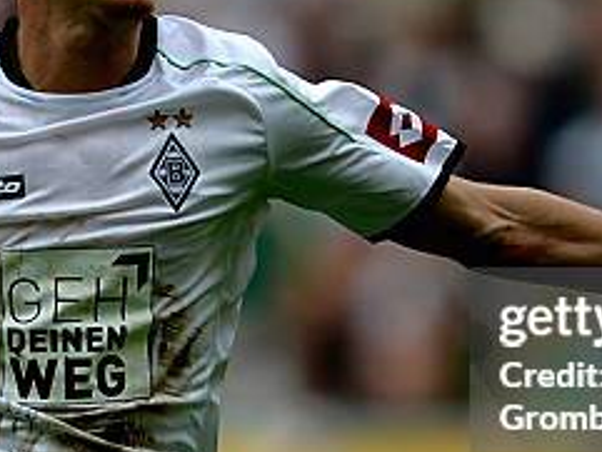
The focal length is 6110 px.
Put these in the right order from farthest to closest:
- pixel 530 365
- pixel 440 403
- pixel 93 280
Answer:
pixel 440 403 → pixel 530 365 → pixel 93 280

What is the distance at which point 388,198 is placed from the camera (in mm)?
12421

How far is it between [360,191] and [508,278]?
1.39 metres

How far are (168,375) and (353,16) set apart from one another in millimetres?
13450

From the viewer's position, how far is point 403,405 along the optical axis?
21221 mm

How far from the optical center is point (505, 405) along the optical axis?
1502cm

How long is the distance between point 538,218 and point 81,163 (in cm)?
97

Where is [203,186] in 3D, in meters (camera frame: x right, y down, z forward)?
(-0.19, -0.08, 12.19)

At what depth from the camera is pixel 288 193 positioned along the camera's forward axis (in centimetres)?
1249

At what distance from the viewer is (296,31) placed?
25.4 meters

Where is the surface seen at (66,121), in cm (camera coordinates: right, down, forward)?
(-47, -21, 1216)

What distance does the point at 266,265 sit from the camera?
23.5m

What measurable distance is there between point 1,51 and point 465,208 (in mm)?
1001

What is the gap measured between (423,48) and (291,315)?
236 centimetres

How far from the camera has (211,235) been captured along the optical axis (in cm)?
1227

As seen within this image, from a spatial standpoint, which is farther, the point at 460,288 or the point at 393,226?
the point at 460,288

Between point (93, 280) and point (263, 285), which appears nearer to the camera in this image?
point (93, 280)

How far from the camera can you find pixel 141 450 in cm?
1204

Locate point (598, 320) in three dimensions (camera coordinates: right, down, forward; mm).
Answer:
(686, 219, 14100)

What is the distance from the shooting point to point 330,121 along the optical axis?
12.3 meters

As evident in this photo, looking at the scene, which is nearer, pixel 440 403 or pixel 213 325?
pixel 213 325

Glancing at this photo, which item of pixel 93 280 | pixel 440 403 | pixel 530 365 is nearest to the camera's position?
pixel 93 280

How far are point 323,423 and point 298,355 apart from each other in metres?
2.60
